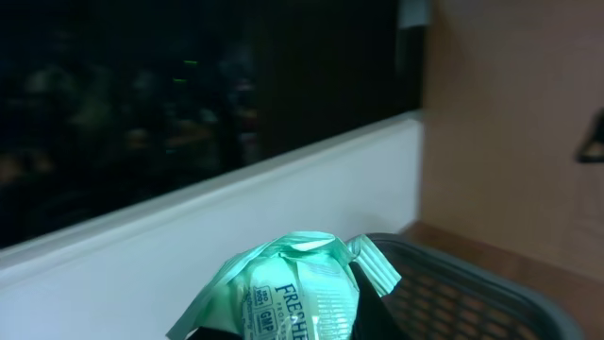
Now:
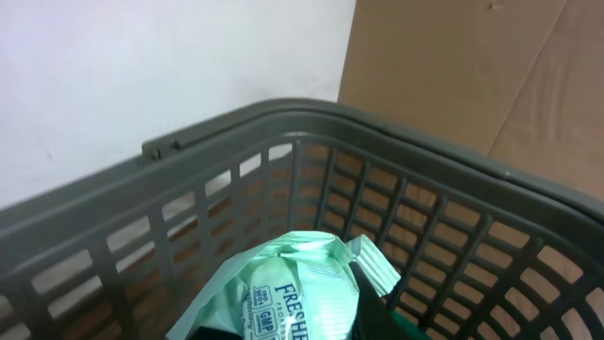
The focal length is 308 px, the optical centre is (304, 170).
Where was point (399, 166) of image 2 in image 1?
[434, 274]
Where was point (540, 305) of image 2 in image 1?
out of view
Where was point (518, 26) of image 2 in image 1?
[557, 147]
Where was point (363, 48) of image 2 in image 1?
[433, 164]
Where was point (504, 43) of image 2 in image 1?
[549, 159]
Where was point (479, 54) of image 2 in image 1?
[530, 167]
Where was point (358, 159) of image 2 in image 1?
[412, 268]
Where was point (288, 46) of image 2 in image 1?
[373, 177]
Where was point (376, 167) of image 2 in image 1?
[422, 273]
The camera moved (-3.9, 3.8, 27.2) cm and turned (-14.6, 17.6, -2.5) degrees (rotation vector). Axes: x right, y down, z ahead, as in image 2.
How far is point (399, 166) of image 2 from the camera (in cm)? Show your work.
Same point in image 1: (434, 274)
Lens distortion: small
With the camera's turn undone = (434, 274) rotated by (14.6, -17.6, 2.5) degrees = (326, 190)
Shift in x = 326 - 399 = -73 px
Pixels from centre = 326 - 304 = 22 px
Depth = (focal length * move right - pixels from centre * move ahead) / shift = (308 * (-3.9) - 22 * 27.2) / (-73) = (-1201.2 - 598.4) / (-73) = -1799.6 / (-73) = 24.7 cm
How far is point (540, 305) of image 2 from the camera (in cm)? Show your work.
Same point in image 1: out of view, so can't triangulate
Estimated depth: about 21.5 cm
